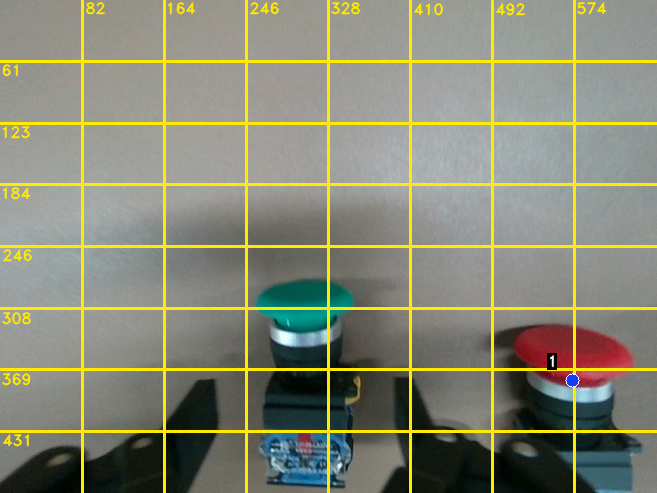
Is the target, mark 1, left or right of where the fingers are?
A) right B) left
A
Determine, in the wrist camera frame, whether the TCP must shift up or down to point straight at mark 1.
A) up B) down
A
